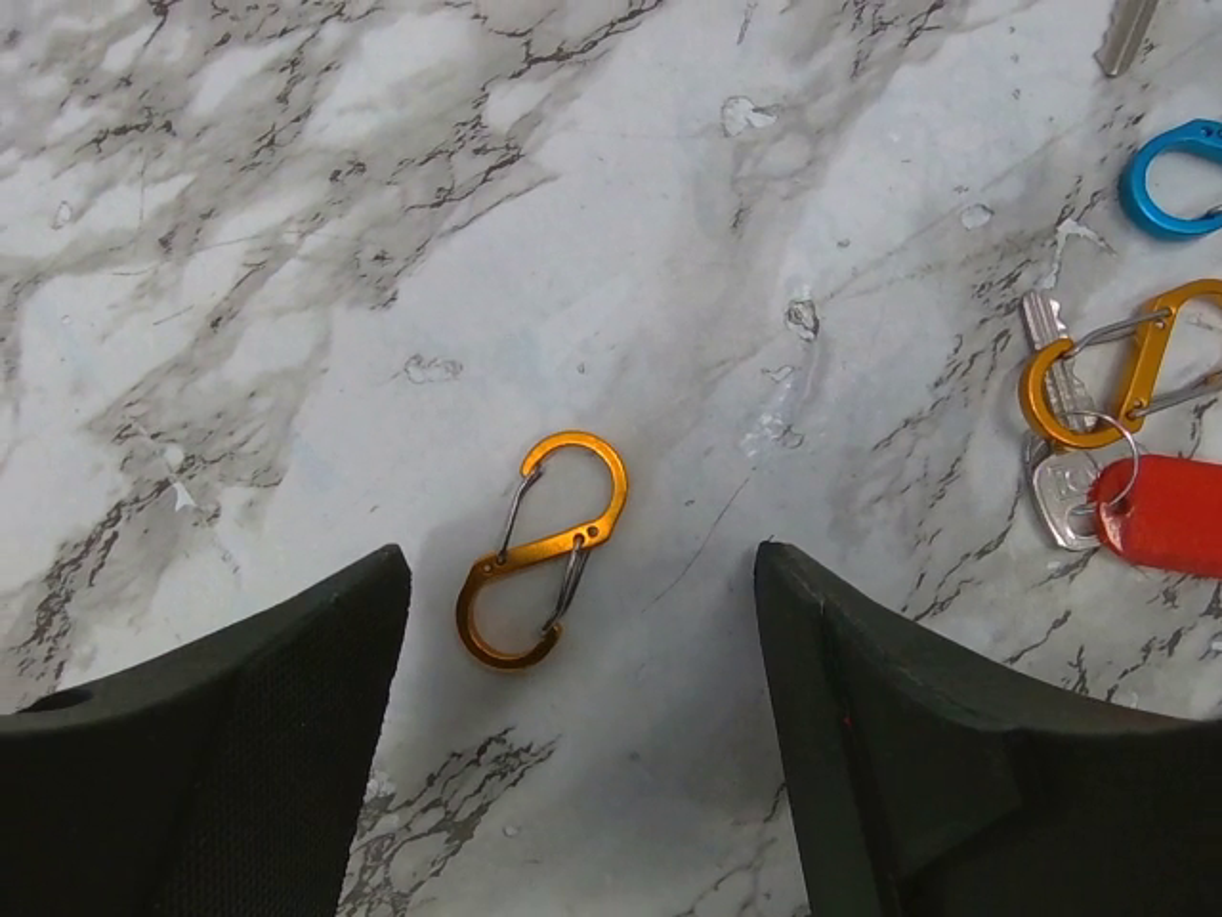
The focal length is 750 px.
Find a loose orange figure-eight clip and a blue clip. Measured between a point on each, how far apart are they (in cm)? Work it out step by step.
Loose orange figure-eight clip: pixel (543, 551), depth ≈ 15.3 cm
Blue clip: pixel (1175, 178), depth ≈ 15.1 cm
Difference across the image ≈ 15.0 cm
Depth difference = 15.3 − 15.1 = 0.2 cm
Straight-line distance = √(difference across the image² + depth difference²) = √(15.0² + 0.2²) = 15.0 cm
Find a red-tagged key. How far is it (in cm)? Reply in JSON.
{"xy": [1148, 514], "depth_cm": 14.4}
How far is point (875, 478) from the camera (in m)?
0.153
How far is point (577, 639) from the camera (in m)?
0.155
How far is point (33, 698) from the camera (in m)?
0.162
